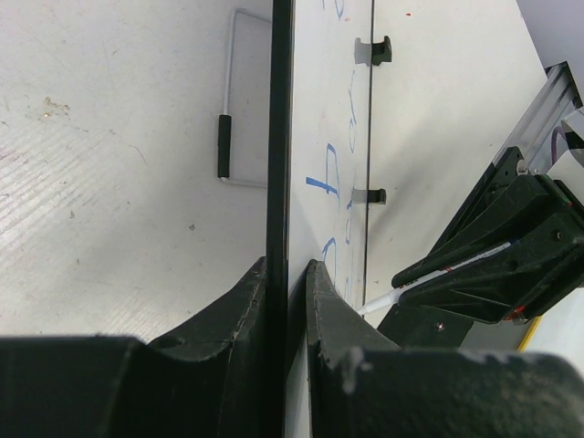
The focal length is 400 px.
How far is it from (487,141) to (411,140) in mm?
151

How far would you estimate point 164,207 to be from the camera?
1.026ft

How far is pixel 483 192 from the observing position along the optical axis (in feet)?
1.707

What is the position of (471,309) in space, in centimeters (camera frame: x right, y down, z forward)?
(13.5, 6.8, 29.1)

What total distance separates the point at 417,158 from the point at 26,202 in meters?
0.384

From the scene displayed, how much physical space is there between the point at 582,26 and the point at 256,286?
716 mm

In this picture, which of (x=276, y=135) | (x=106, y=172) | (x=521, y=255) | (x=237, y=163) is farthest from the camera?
(x=237, y=163)

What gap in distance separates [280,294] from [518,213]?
21.6 cm

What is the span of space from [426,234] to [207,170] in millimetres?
277

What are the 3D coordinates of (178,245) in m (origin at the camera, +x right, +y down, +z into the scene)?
(-0.091, 0.021, 0.318)

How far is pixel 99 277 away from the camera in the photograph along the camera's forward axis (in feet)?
0.949

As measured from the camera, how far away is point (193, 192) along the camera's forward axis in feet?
1.066

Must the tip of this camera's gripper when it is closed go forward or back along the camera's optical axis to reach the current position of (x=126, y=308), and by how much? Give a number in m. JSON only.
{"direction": "forward", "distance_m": 0.149}

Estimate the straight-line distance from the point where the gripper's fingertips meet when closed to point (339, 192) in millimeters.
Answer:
73

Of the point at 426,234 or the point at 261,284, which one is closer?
the point at 261,284

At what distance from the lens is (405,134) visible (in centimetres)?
45.1

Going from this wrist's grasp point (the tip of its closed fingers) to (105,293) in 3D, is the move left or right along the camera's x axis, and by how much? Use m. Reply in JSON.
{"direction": "left", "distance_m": 0.136}

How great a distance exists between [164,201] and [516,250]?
0.257 m

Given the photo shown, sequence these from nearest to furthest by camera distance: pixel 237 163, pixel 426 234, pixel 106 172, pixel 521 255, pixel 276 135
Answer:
1. pixel 276 135
2. pixel 521 255
3. pixel 106 172
4. pixel 237 163
5. pixel 426 234

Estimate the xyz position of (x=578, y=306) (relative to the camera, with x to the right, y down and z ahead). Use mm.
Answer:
(493, 149, 656)

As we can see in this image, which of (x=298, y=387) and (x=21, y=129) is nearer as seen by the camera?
(x=298, y=387)

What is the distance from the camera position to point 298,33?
0.114 metres

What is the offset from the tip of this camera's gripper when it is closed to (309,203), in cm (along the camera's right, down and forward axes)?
(0.7, -2.4, -1.2)

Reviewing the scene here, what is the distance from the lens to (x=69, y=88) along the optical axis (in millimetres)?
279

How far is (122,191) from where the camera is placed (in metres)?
0.297

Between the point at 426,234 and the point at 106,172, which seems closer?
the point at 106,172

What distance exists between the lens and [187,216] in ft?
1.058
